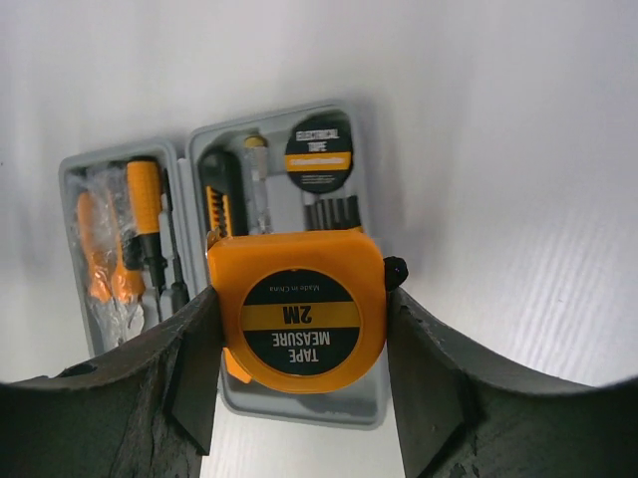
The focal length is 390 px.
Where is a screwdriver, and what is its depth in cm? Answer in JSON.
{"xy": [143, 174], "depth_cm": 28.3}
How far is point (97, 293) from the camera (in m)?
0.313
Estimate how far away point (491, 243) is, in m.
0.226
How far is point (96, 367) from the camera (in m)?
0.074
